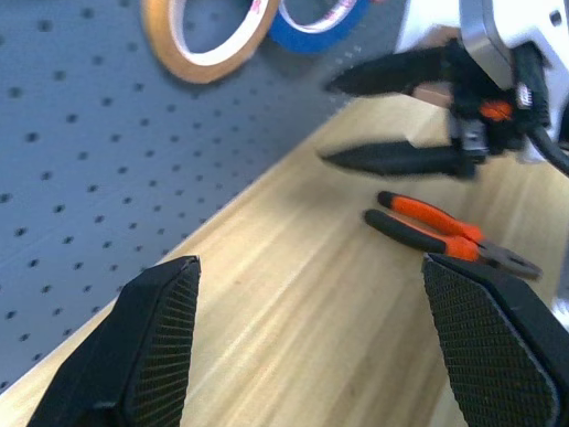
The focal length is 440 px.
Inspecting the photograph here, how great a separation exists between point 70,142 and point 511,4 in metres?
0.219

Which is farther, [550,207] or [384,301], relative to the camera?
[550,207]

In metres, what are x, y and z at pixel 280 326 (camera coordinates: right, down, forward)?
(-0.003, 0.082, 0.315)

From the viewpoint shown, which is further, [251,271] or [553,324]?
[251,271]

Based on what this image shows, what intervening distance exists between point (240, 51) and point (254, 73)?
1.86 inches

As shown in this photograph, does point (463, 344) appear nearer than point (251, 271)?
Yes

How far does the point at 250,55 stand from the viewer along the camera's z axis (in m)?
0.317

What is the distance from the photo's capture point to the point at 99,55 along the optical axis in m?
0.230

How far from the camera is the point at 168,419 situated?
73 mm

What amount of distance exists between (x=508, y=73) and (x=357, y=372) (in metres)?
0.204

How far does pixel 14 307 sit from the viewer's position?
0.252 meters

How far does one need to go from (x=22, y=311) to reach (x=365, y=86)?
0.256 metres

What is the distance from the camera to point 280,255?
362mm

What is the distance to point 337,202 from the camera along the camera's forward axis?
1.358 feet

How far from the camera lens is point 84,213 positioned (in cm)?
26.5

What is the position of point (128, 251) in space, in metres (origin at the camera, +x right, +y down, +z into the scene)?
(-0.112, 0.027, 0.311)

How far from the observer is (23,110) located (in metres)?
0.209

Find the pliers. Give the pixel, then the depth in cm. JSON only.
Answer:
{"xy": [443, 233], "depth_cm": 38.8}
